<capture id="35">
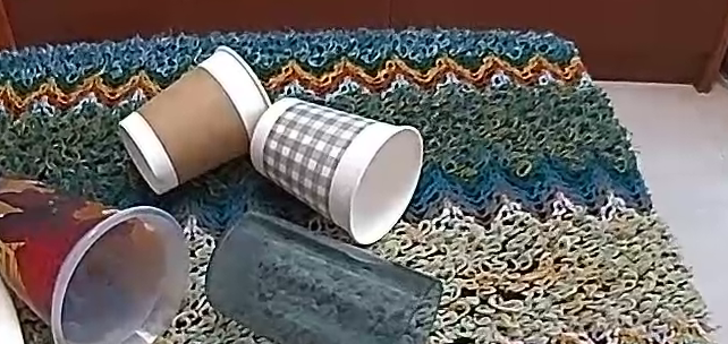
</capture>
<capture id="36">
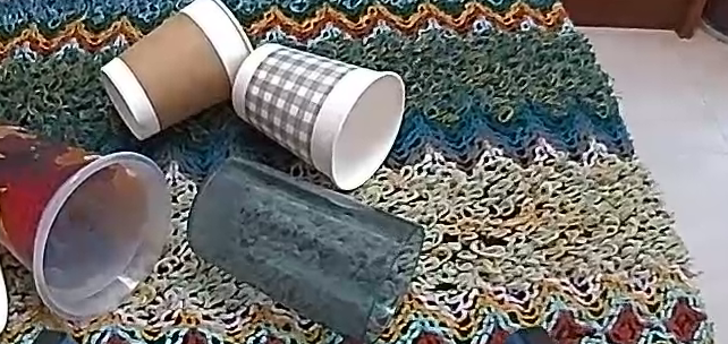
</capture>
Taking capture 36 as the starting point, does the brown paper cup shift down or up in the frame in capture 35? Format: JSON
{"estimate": "down"}
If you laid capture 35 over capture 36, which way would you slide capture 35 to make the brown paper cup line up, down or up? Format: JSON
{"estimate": "up"}
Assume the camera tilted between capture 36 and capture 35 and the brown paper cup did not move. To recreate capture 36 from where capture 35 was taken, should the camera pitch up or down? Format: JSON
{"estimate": "down"}
